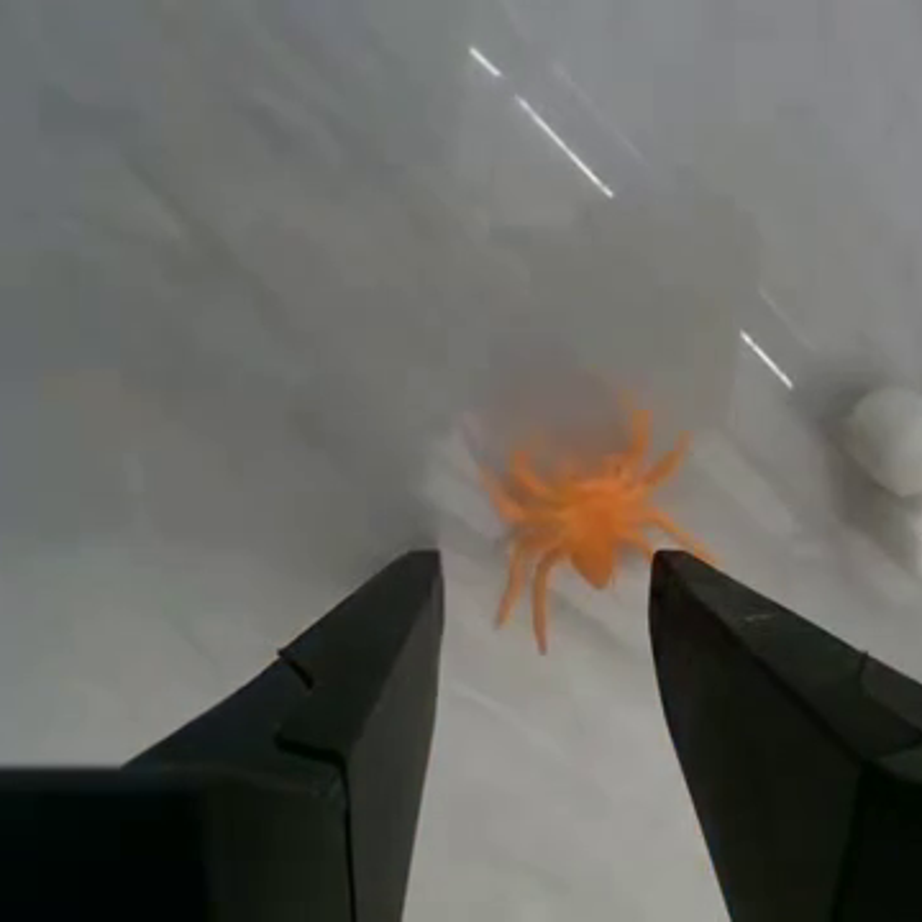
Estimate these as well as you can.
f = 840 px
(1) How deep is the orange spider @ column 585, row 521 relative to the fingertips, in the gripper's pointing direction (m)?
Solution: About 0.005 m along the axis.
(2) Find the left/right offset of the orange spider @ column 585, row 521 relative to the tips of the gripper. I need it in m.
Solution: It's 0.003 m to the right.
